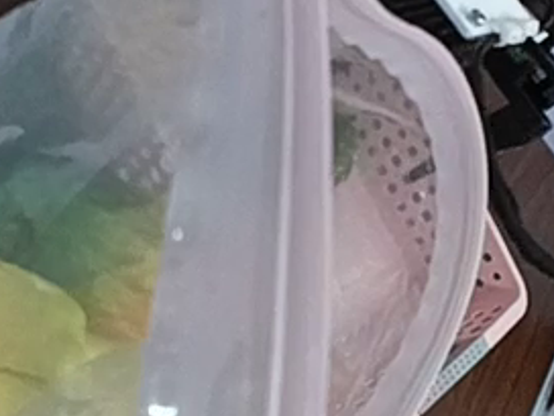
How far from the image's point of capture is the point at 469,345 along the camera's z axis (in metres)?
0.40

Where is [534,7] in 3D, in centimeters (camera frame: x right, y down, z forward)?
(12.0, -9.2, 29.4)

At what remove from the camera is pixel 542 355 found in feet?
1.87

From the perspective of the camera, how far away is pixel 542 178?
2.193 feet

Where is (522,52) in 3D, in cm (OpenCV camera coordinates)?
(11.4, -7.1, 29.7)

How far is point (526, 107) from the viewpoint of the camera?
11.88 inches

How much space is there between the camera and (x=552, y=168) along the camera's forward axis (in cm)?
68.8

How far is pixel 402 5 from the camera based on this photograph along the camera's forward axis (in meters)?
0.25

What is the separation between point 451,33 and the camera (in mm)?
247

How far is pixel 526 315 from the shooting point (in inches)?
22.65

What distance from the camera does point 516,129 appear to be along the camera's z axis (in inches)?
12.22
